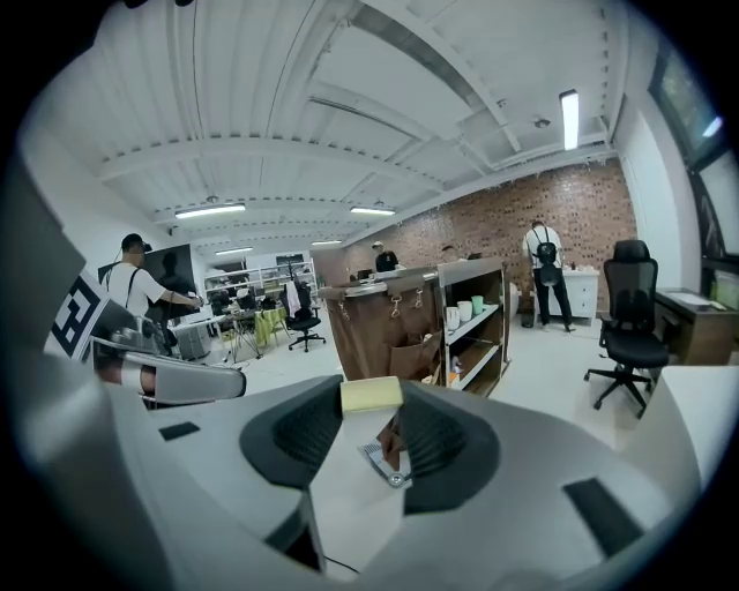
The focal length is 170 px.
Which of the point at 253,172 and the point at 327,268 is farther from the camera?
the point at 327,268

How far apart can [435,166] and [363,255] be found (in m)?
3.097

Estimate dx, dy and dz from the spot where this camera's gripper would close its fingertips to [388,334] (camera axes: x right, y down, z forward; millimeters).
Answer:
(57, 67, 388)

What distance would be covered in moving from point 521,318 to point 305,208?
182.18 inches

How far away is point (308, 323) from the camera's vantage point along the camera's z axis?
278.7 centimetres

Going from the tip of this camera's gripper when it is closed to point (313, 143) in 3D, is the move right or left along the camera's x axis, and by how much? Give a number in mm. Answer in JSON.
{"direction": "left", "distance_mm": 746}

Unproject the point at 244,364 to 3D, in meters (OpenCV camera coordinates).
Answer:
(-2.030, 1.144, 2.301)

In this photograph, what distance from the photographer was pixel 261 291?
13.689 feet

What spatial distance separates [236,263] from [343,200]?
3631 mm

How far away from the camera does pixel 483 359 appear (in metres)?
0.918

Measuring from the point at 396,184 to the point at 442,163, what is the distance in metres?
1.019

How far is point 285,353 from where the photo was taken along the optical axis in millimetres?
2594

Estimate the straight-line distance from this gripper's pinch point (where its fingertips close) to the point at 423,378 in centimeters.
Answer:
54.8

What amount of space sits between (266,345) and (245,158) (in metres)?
3.170

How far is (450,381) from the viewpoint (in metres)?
0.704

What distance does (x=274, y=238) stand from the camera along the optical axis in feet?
14.600

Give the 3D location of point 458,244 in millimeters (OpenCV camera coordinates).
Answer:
(1858, -1032, 3378)

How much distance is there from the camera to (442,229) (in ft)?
11.928

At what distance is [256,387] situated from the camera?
5.592 ft

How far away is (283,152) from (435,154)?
90.03 inches

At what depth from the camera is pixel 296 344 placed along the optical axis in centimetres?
292.4

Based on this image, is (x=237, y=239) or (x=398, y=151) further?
(x=237, y=239)

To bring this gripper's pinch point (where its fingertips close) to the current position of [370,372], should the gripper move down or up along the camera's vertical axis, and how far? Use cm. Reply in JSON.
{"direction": "down", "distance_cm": 18.6}

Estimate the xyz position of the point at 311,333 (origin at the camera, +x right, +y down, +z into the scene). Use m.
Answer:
(-1.168, 0.785, 3.233)

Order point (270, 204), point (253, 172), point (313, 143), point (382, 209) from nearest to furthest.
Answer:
point (313, 143)
point (253, 172)
point (270, 204)
point (382, 209)

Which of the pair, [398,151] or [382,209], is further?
[382,209]

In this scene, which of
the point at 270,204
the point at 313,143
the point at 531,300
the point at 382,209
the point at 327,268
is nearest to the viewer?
the point at 313,143
